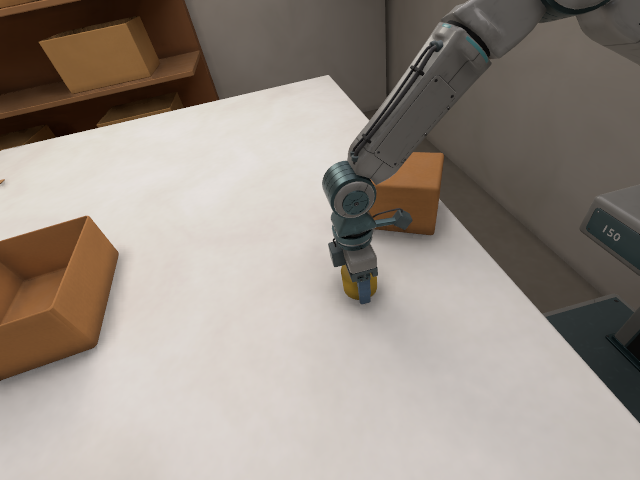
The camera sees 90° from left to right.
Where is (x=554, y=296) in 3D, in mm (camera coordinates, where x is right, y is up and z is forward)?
(994, -240, 1365)

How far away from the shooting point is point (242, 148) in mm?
1221

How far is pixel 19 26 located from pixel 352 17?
231.5 cm

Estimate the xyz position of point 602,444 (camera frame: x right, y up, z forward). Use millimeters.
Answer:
(358, -259, 408)

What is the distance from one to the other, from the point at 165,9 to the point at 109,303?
234.0 cm

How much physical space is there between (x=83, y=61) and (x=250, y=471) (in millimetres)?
2318

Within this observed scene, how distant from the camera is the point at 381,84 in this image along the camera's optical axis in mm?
2983

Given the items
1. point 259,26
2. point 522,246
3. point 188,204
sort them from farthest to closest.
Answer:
point 259,26
point 522,246
point 188,204

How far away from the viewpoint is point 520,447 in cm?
41.8

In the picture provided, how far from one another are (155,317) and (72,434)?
0.733 feet

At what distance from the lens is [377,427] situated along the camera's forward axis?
0.460 meters

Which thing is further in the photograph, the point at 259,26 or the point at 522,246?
the point at 259,26

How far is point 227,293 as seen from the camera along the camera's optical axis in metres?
0.693

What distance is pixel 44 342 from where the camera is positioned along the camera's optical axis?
59.1cm

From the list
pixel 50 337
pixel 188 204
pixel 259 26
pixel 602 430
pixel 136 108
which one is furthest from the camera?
pixel 259 26

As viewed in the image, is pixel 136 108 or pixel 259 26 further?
pixel 259 26

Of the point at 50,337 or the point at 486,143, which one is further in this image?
the point at 486,143

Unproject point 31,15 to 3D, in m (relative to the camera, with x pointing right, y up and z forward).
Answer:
(-1.867, 1.453, 2.082)

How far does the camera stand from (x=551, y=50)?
1.281 meters

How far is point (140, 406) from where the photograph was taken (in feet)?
1.762

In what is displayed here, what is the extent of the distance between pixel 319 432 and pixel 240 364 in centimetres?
18.1

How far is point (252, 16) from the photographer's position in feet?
8.057

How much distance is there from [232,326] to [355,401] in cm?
27.4
